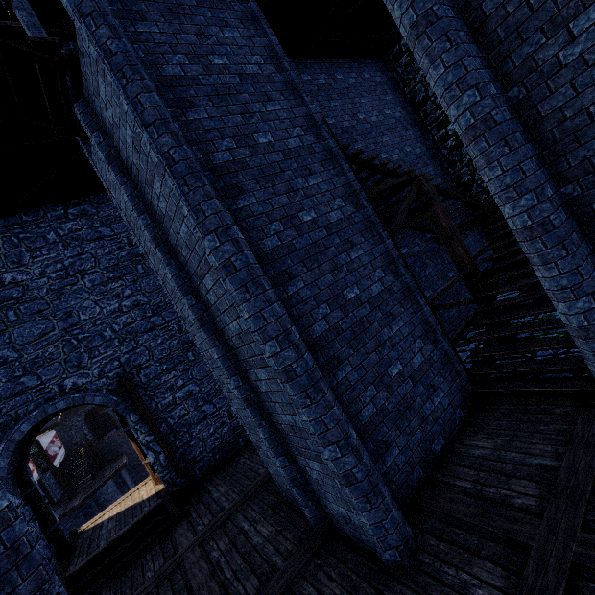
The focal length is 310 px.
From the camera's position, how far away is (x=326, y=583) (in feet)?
13.6

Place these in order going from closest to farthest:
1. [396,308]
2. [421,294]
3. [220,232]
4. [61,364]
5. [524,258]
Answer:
[220,232] → [396,308] → [421,294] → [524,258] → [61,364]

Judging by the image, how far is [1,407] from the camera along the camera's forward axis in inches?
318

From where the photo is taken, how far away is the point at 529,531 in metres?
3.38

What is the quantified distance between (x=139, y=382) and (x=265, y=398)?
6757mm

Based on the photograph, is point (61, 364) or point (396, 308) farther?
point (61, 364)

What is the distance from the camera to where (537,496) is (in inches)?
146

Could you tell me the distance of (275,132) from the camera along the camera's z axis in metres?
5.36

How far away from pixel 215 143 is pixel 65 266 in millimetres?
7740

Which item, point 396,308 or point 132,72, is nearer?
point 132,72

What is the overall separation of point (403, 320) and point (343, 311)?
137 cm

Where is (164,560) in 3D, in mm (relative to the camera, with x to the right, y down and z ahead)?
(-2884, 5730, 6692)

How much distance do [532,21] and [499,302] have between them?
4.80 m

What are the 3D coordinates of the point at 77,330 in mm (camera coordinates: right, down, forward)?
(-6574, 990, 9245)

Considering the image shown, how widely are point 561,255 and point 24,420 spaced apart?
39.3 feet

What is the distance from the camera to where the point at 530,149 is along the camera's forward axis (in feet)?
13.3

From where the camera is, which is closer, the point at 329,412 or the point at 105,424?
the point at 329,412

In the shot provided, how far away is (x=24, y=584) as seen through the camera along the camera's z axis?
325 cm

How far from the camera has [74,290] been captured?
373 inches

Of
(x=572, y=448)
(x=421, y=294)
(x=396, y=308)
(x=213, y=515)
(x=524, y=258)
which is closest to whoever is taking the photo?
(x=572, y=448)

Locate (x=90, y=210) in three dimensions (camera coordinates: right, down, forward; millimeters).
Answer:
(-6871, -2890, 10300)

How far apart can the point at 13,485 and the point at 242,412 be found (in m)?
7.05

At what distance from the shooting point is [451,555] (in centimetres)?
362
